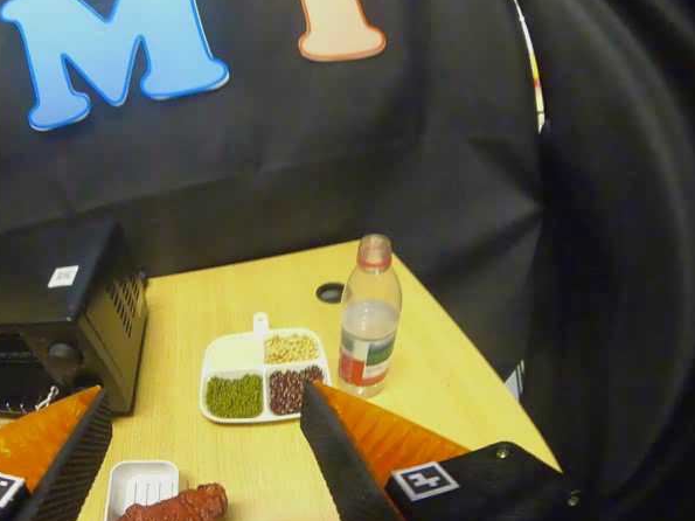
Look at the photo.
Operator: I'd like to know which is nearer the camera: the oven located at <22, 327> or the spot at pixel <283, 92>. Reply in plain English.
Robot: Between the spot at pixel <283, 92> and the oven located at <22, 327>, the nearer to the camera turns out to be the oven located at <22, 327>.
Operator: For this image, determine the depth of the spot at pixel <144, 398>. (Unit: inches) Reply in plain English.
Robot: From the lens, the spot at pixel <144, 398> is about 15.7 inches away.
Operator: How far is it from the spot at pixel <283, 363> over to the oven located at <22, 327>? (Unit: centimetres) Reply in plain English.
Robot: Between the spot at pixel <283, 363> and the oven located at <22, 327>, the distance is 30.5 centimetres.
